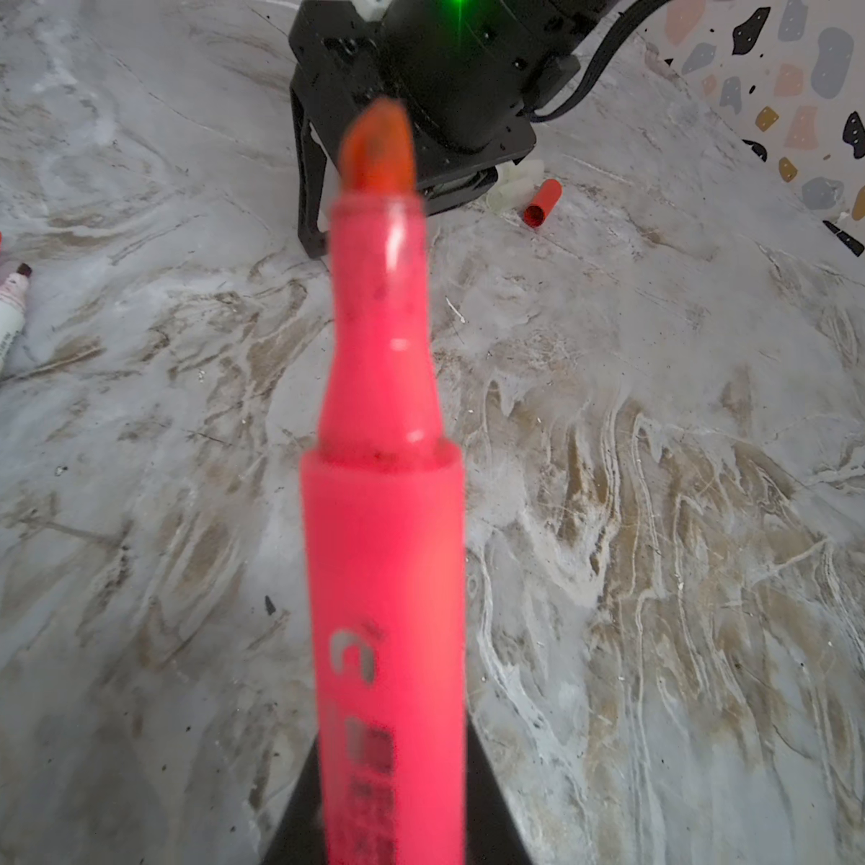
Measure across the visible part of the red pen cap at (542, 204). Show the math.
Physical size ≈ 3.8 cm
Opposite edges: (528, 225), (558, 181)
Size in pixels = √((558 - 528)² + (225 - 181)²) = 53 px
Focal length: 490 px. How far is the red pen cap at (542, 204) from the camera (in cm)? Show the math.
Distance = focal length × physical size / size in pixels = 490 × 3.8 / 53 = 35.1 cm
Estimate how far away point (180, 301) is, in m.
0.23
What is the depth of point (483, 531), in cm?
22.3
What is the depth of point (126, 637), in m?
0.16
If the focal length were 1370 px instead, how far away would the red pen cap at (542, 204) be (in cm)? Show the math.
Distance = focal length × physical size / size in pixels = 1370 × 3.8 / 53 = 98.2 cm
